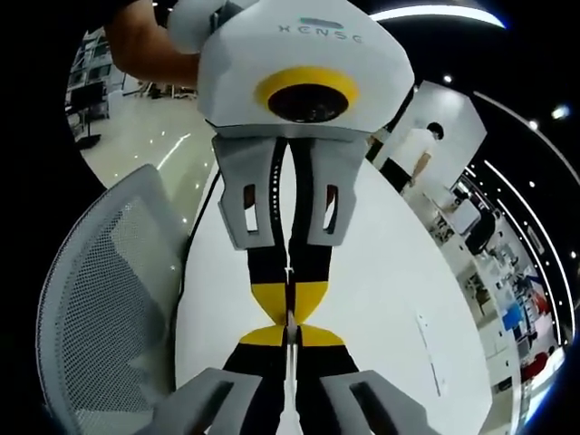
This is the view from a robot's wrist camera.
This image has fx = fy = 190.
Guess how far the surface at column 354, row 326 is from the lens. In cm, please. 33.2 cm
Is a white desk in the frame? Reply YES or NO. YES
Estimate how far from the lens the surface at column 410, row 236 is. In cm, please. 70.5 cm
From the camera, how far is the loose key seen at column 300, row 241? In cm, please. I don't see the loose key anywhere in the frame.
